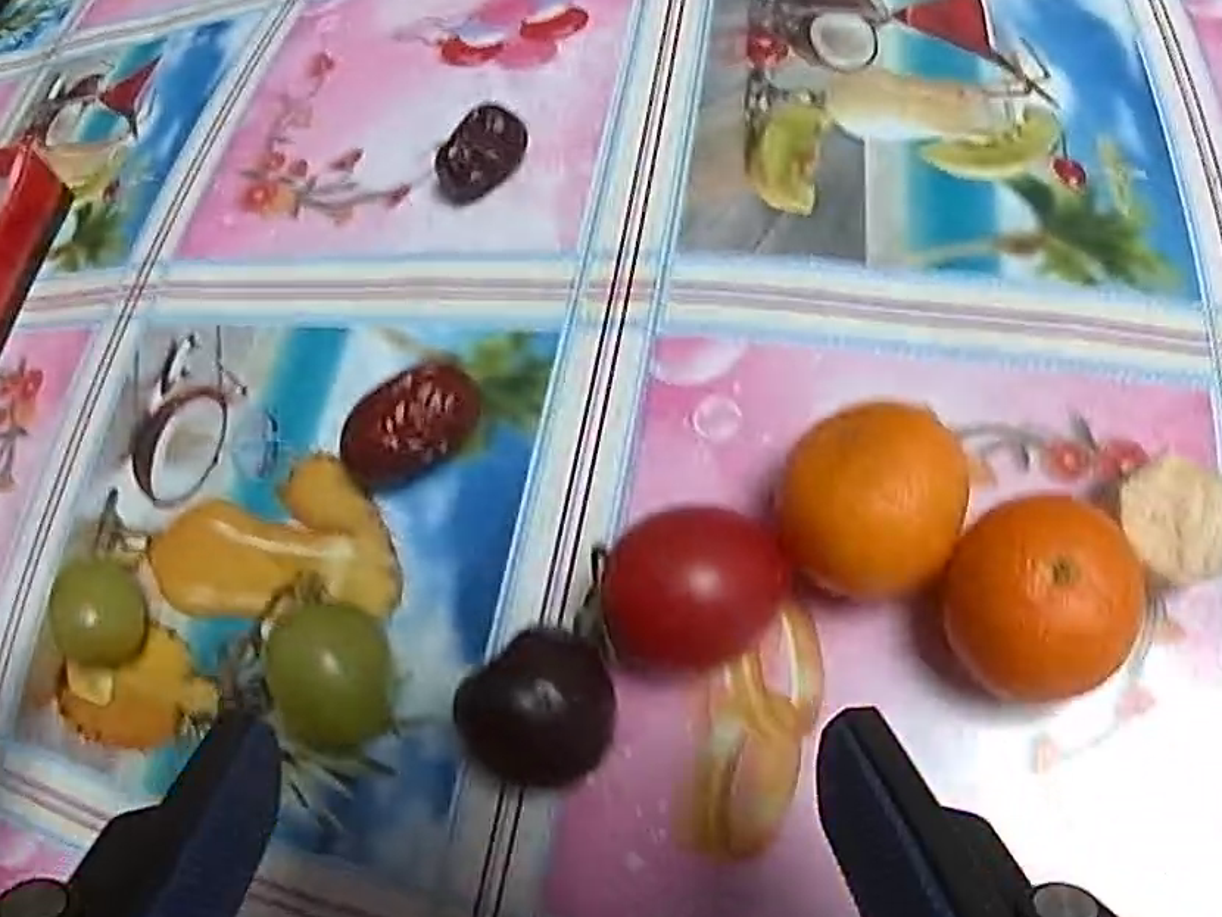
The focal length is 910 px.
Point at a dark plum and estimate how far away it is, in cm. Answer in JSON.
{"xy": [536, 705], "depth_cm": 14.6}
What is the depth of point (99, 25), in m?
0.335
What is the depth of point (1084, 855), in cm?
12.9
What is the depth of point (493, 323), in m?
0.205
